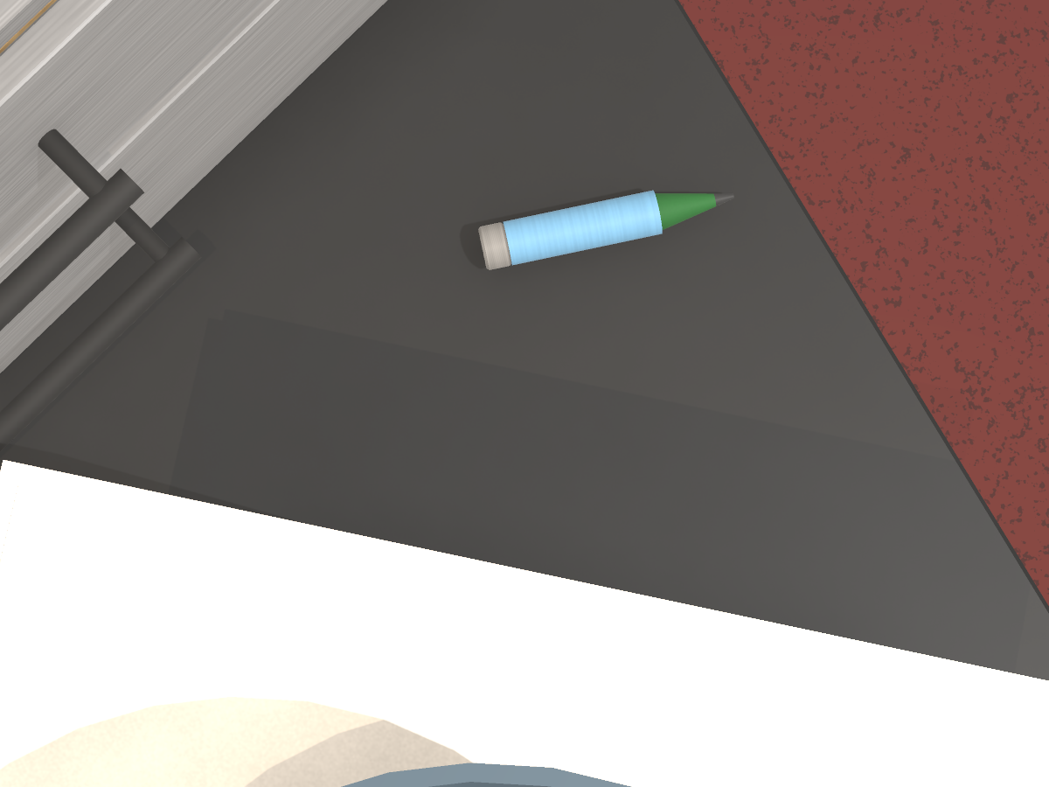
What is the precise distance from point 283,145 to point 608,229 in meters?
0.140

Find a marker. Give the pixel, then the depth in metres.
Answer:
(590, 226), 0.860 metres

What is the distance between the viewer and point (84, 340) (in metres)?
0.804

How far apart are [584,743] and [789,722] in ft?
0.123

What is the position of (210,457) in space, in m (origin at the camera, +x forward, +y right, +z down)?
(0.868, -0.127, 0.026)

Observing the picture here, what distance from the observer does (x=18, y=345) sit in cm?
85.1

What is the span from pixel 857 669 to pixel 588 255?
0.499 m

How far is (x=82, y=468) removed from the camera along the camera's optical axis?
2.849ft

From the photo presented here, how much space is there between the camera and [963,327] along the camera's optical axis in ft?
5.040

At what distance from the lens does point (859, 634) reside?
858mm

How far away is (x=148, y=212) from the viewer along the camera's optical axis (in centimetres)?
84.7

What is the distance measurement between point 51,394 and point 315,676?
0.439m

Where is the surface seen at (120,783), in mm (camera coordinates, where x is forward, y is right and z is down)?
(389, -73, 71)

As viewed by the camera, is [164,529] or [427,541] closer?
[164,529]

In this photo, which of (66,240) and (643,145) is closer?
(66,240)

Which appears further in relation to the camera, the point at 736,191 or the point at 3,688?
the point at 736,191

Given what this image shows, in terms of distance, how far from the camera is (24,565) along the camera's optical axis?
394 mm

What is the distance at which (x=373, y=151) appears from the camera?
2.895 feet
